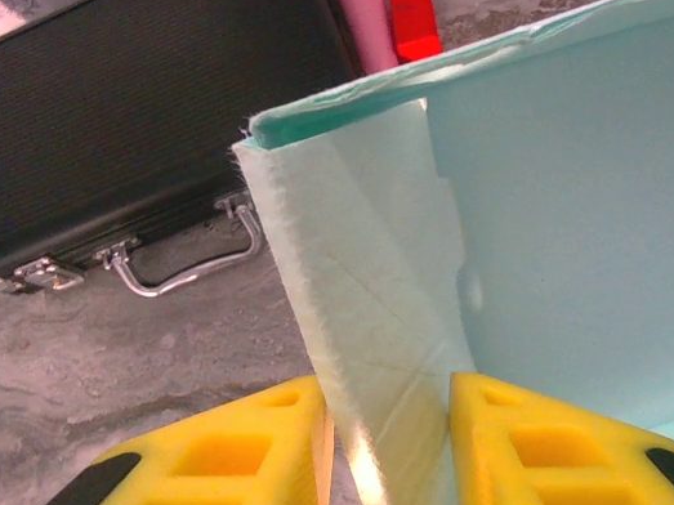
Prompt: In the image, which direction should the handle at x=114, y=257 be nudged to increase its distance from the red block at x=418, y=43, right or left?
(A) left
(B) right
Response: A

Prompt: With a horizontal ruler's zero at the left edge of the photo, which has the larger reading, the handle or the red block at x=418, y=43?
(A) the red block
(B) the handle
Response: A

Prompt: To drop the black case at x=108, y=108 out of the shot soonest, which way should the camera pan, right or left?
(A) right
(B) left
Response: A

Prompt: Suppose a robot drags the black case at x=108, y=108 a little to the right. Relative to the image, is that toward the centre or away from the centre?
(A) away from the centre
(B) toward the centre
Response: B

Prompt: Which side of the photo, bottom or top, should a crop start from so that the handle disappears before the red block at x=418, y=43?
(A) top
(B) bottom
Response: B

